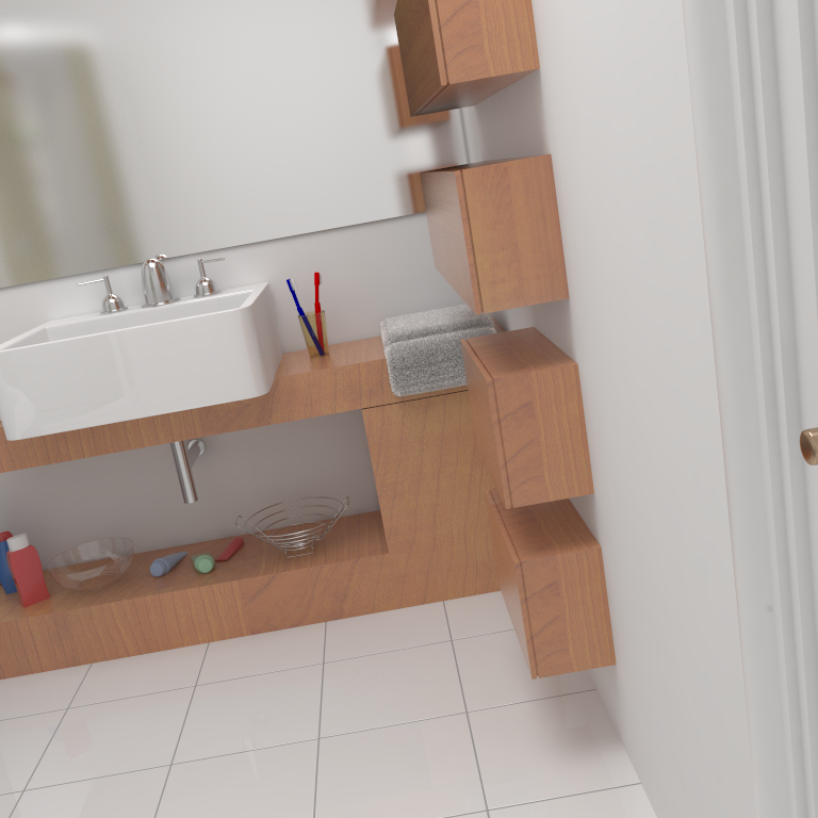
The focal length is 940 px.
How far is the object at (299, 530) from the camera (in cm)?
272.9
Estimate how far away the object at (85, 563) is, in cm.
274.9
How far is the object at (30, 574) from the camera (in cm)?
268.8
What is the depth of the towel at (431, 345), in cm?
261.5
